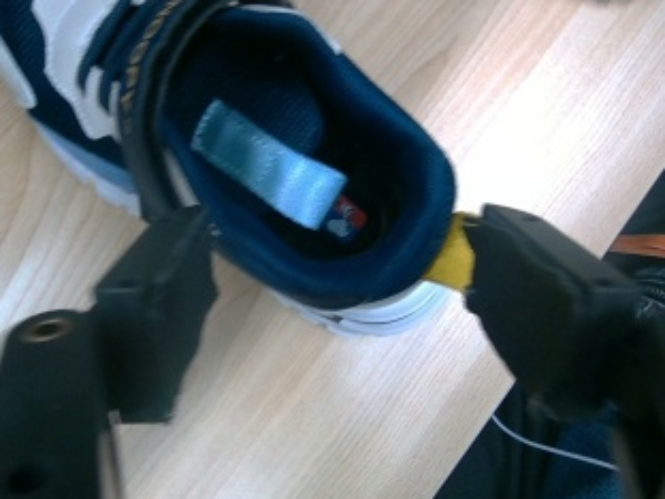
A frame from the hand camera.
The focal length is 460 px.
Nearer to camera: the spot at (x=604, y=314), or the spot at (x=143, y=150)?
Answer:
The spot at (x=604, y=314) is in front.
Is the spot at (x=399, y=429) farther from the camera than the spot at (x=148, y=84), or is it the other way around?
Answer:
Probably the spot at (x=399, y=429).
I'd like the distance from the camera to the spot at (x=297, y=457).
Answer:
Estimated at 213 millimeters.
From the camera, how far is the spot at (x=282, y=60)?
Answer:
Around 140 millimeters.
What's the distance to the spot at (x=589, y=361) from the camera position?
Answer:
About 75 millimeters from the camera.
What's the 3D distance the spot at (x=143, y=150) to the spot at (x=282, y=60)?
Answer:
approx 49 millimeters
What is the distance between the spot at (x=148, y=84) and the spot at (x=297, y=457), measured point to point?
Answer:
About 170 millimeters apart.
